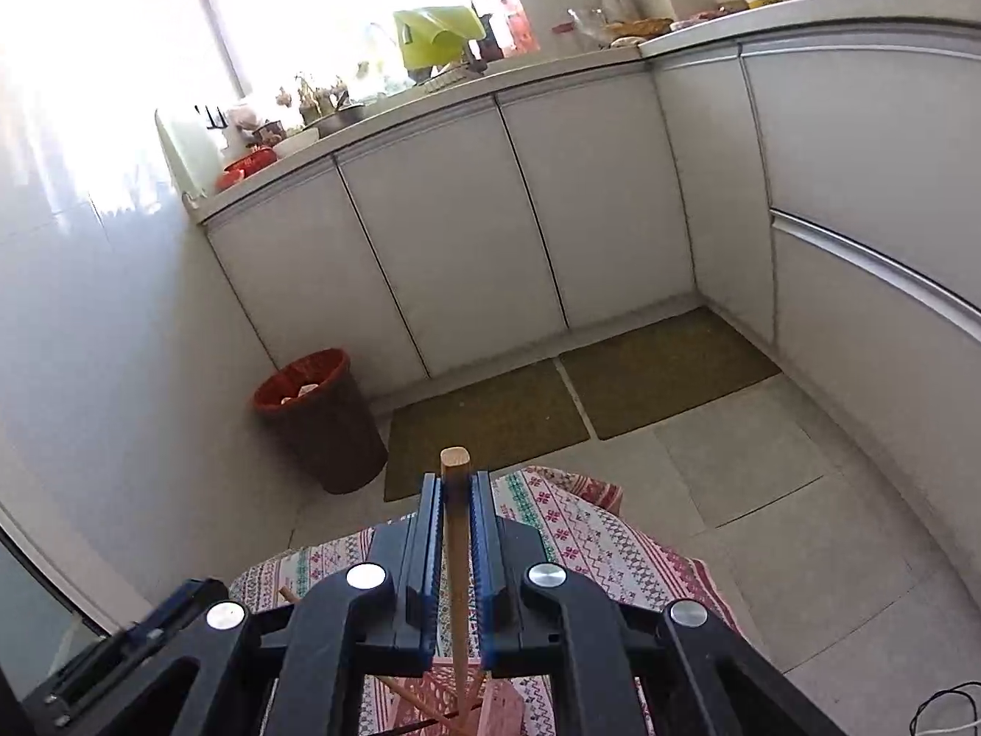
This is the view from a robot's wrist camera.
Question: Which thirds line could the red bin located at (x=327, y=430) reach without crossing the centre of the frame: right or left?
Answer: left

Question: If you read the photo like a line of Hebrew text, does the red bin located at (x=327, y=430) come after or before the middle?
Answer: after

